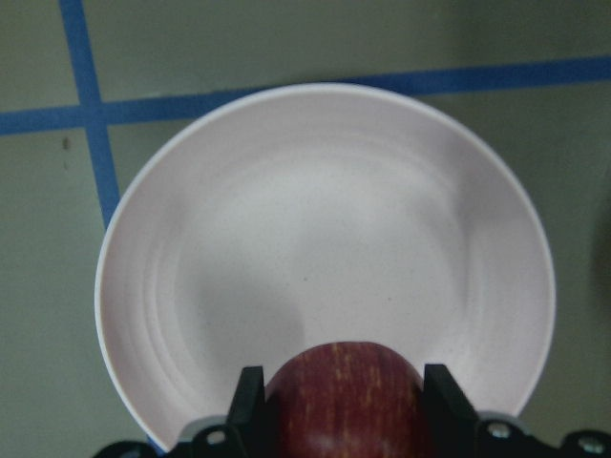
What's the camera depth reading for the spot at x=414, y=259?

About 20.8 centimeters.

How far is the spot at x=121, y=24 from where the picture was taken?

I'd say 18.9 centimeters.

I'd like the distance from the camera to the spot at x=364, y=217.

Close to 20.4 centimeters.

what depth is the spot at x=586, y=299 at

I'd say 21.5 centimeters.

